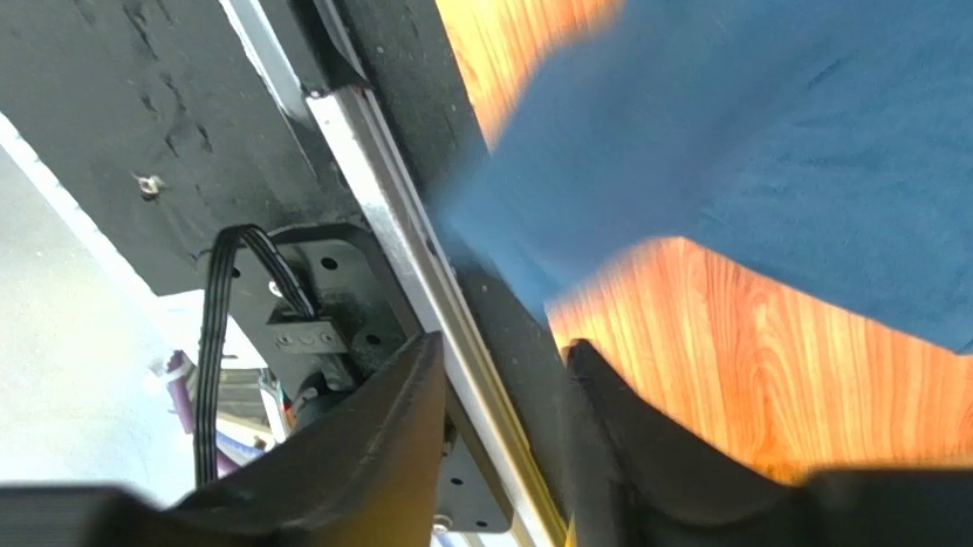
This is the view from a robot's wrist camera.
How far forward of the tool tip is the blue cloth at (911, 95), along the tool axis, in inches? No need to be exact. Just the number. 3
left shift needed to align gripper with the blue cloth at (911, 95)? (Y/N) N
